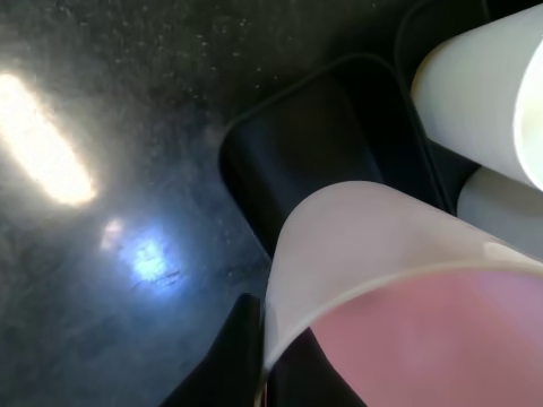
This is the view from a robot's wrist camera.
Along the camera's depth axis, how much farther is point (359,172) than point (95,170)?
Roughly 3.4 cm

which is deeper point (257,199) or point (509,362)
Point (257,199)

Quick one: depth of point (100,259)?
Roughly 19.6 cm

